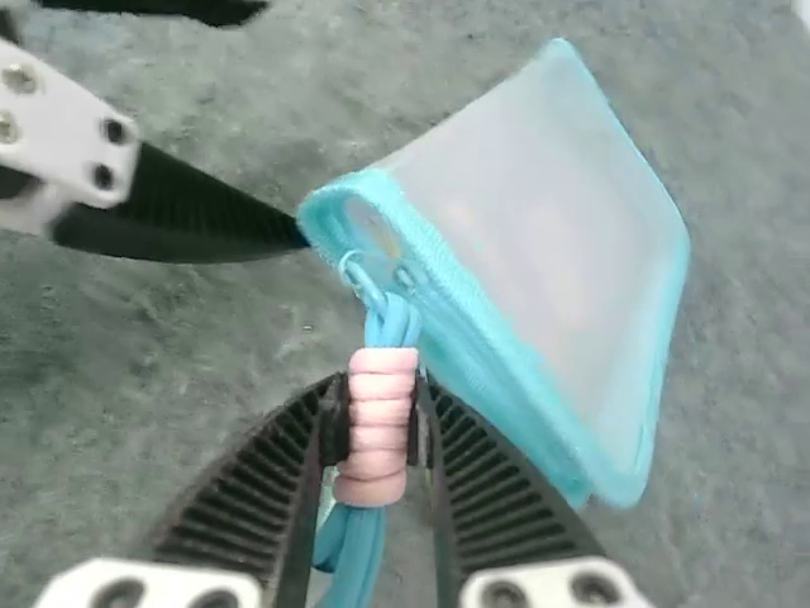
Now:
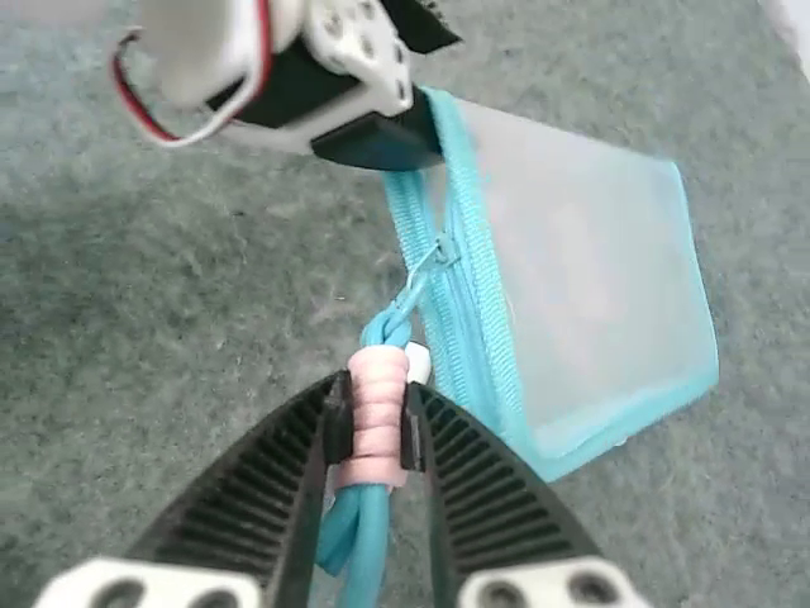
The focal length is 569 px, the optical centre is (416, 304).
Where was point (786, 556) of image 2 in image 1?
[788, 549]
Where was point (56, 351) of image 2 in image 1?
[17, 412]
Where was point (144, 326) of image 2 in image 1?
[105, 377]
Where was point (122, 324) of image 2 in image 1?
[82, 378]
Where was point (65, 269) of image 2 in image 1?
[18, 326]
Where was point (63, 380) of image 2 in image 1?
[28, 441]
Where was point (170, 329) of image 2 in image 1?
[132, 379]
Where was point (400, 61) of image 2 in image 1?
moved
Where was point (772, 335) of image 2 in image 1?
[770, 316]
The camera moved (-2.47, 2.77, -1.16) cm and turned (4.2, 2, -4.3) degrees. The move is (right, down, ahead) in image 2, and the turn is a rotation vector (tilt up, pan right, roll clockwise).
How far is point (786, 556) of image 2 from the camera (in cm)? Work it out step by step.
Match in image 1: (788, 549)
Lens distortion: small
Corrected for the turn = (788, 549) rotated by (-4.2, -2, 4.3) degrees = (752, 621)
Shift in y = 621 - 556 = 65 px
Pixels from centre = 621 - 304 = 317 px
Depth = (focal length * move down - pixels from centre * move ahead) / shift = (569 * 2.77 - 317 * (-1.16)) / 65 = (1576.13 - (-367.72)) / 65 = 1943.85 / 65 = 29.9 cm
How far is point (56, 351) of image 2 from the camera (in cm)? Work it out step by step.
Match in image 1: (17, 412)
Lens distortion: small
Corrected for the turn = (17, 412) rotated by (-4.2, -2, 4.3) degrees = (-29, 427)
Shift in x = -29 - 56 = -85 px
Pixels from centre = -29 - 416 = -445 px
Depth = (focal length * move right - pixels from centre * move ahead) / shift = (569 * (-2.47) - (-445) * (-1.16)) / (-85) = (-1405.43 - 516.2) / (-85) = -1921.63 / (-85) = 22.6 cm
